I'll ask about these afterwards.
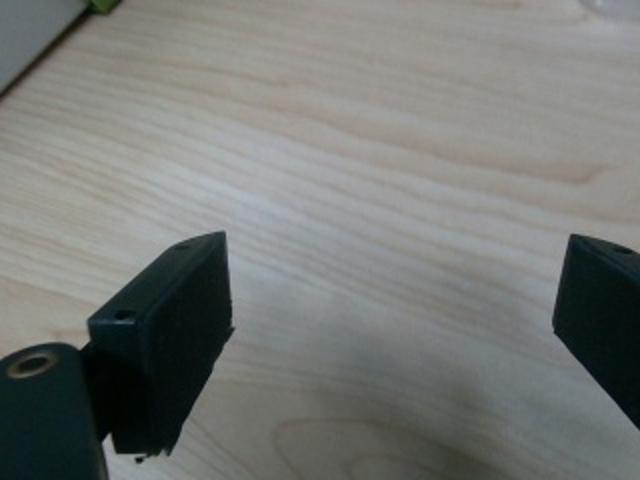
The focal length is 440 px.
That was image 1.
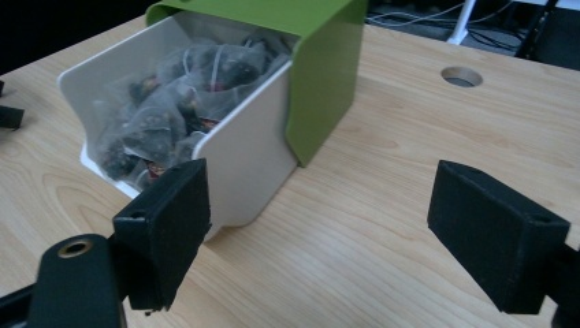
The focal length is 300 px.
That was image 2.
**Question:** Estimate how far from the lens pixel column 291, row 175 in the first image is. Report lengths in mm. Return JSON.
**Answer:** {"result_mm": 167}

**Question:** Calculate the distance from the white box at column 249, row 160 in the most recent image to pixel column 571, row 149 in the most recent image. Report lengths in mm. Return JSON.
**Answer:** {"result_mm": 314}

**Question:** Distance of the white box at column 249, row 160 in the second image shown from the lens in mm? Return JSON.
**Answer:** {"result_mm": 200}

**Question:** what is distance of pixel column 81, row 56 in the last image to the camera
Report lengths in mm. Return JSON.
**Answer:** {"result_mm": 457}

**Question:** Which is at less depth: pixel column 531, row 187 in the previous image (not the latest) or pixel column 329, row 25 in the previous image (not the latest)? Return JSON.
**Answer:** {"result": "pixel column 531, row 187 in the previous image (not the latest)"}

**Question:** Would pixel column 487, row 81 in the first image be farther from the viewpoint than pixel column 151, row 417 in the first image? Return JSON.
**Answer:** {"result": true}

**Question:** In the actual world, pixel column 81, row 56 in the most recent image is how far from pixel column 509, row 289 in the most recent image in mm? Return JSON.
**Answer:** {"result_mm": 574}

